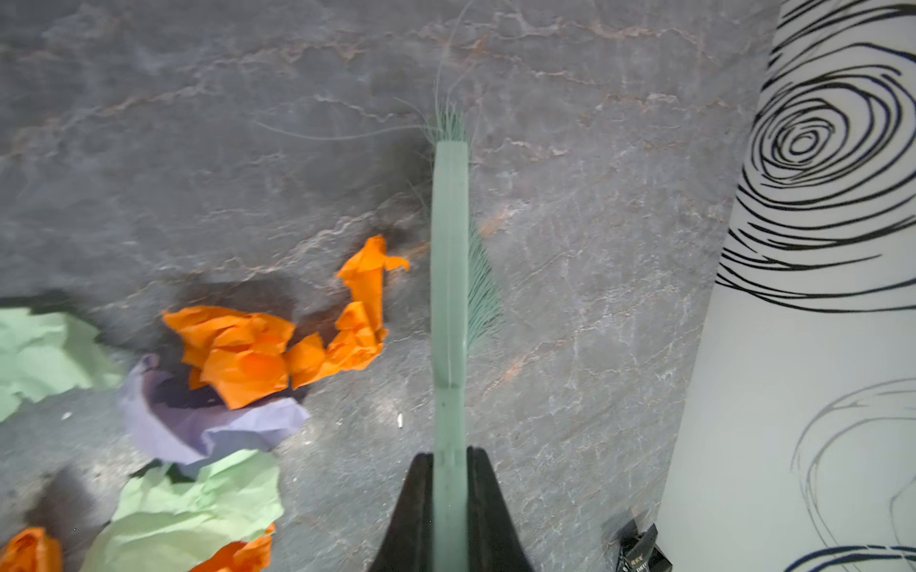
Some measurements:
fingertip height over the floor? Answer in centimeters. 9.5 cm
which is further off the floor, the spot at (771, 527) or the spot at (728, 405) the spot at (771, 527)
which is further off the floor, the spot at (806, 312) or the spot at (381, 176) the spot at (806, 312)
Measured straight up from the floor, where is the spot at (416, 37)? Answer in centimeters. 0.0 cm
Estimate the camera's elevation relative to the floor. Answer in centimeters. 16.5 cm
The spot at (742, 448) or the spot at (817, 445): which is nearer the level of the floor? the spot at (742, 448)
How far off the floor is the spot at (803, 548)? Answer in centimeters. 10.1 cm
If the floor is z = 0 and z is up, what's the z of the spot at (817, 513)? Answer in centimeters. 10.2 cm
